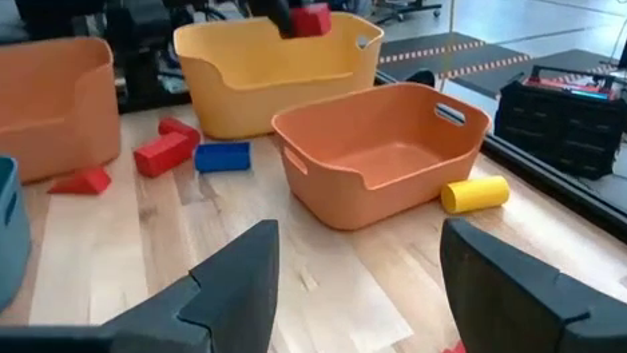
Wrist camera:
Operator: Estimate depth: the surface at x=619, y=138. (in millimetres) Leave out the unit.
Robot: 2083
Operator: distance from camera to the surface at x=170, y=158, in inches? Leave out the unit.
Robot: 20.7
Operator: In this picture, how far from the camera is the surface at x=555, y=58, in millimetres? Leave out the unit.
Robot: 3721
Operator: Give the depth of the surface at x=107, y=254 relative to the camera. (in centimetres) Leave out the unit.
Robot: 39.9
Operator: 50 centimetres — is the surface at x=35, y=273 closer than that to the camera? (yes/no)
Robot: Yes
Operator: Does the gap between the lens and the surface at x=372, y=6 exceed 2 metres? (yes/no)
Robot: Yes
